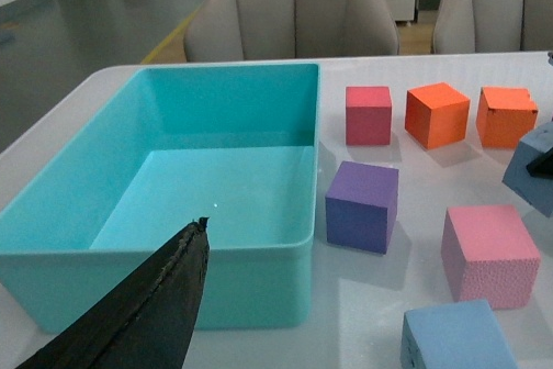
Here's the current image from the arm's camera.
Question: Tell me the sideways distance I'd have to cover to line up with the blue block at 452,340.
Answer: Approximately 2.6 in right.

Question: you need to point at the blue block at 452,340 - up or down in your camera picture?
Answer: Camera frame says down.

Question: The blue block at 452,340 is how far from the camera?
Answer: It's roughly 10.7 in from the lens.

